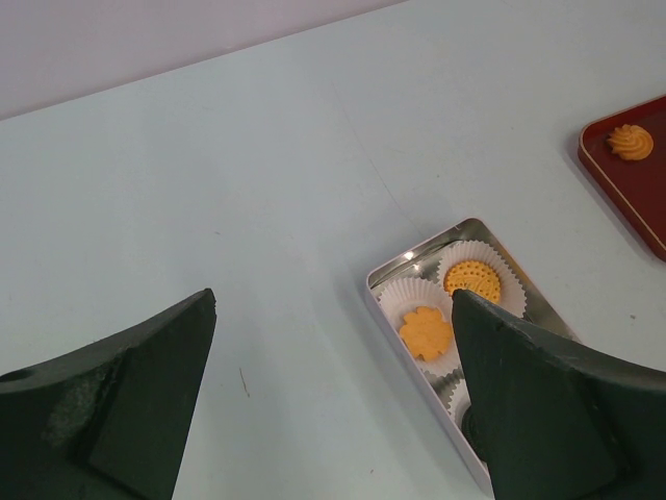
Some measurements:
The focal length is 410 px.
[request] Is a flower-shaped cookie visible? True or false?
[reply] true
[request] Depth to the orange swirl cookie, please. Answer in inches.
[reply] 15.8
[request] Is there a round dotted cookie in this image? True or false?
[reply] true
